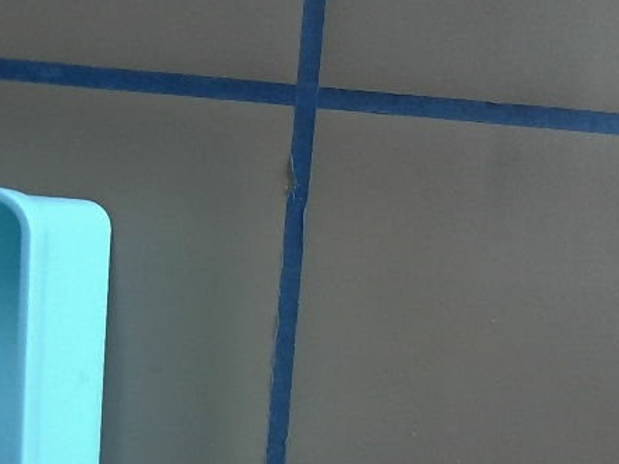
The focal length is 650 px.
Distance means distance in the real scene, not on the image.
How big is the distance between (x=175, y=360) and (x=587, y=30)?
0.26 m

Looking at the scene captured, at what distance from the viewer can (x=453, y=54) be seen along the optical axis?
30.9 centimetres

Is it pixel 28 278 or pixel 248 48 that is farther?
pixel 248 48

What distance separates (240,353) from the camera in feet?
1.06

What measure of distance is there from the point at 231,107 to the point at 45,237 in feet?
0.39

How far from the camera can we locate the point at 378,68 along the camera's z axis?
31.1 cm

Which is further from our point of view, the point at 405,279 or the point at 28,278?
the point at 405,279

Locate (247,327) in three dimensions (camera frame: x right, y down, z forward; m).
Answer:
(-0.030, 0.047, 0.323)

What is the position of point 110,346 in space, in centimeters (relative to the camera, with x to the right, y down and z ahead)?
(-9.8, 5.6, 32.6)

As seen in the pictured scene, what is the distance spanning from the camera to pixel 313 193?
1.038 feet

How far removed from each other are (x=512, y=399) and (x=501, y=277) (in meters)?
0.06

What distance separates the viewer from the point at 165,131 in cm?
31.7

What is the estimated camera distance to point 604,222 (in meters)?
0.31

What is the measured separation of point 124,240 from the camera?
32.1 cm

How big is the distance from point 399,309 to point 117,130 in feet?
0.53

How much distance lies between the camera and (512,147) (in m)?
0.31

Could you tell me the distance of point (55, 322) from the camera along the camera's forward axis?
0.807 feet

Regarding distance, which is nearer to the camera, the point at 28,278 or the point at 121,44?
the point at 28,278

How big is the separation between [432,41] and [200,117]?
0.12 metres

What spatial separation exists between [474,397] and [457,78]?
0.16m

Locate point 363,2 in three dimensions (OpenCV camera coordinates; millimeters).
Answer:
(25, -109, 309)
